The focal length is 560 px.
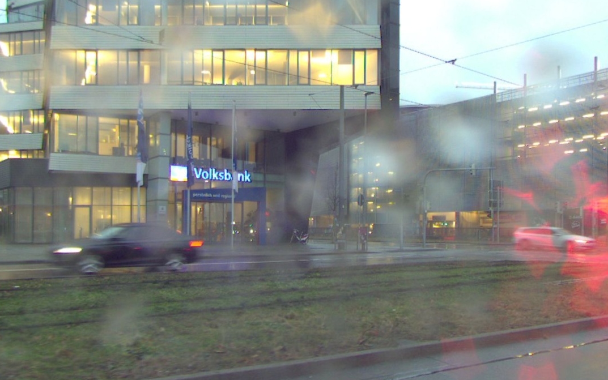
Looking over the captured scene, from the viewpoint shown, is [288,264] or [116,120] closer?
[288,264]

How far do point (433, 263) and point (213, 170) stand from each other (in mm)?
22888

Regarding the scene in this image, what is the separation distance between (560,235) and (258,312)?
32.3m

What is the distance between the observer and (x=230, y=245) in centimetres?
2675

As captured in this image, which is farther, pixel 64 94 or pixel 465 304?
pixel 64 94

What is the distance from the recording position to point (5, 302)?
8739 mm

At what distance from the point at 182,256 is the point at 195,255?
0.48 meters

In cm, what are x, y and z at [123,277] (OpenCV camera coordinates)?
(-454, 211, 1358)

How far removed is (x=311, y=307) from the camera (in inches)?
341

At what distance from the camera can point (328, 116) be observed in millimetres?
39494

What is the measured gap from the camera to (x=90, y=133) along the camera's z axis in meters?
35.8

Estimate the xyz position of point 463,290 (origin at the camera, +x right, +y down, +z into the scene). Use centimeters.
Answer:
(314, 194, 1137)

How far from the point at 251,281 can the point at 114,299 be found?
12.0 feet

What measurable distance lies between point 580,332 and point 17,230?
36822 mm

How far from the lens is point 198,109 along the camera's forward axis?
36020 mm

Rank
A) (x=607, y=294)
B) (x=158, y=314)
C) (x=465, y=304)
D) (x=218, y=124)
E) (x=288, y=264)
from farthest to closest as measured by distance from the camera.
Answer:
(x=218, y=124) → (x=288, y=264) → (x=607, y=294) → (x=465, y=304) → (x=158, y=314)

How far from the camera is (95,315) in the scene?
774cm

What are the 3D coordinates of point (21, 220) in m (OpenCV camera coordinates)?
(-19.41, 2.00, 36.60)

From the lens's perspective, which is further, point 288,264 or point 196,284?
point 288,264

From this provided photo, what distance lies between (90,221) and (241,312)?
3183 cm

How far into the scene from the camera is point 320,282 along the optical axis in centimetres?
1234

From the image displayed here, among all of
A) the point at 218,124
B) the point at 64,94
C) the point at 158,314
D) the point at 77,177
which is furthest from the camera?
the point at 218,124

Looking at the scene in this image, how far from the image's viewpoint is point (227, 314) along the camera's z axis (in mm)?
8092
